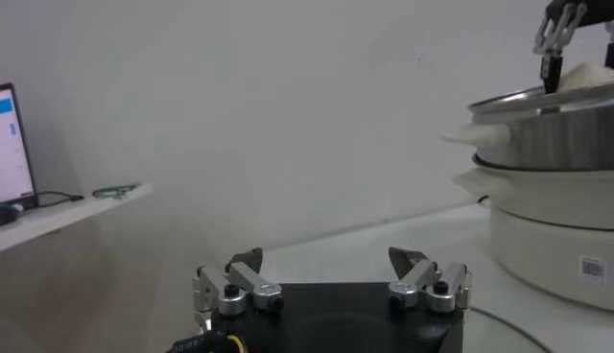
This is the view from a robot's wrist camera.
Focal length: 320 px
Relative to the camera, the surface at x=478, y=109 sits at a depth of 37.9 cm.
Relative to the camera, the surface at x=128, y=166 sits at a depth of 72.7 cm.
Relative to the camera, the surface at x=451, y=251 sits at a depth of 50.1 cm.
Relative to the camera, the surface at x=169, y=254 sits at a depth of 75.5 cm.
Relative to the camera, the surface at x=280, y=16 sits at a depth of 64.6 cm.
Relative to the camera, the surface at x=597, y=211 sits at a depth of 28.7 cm.
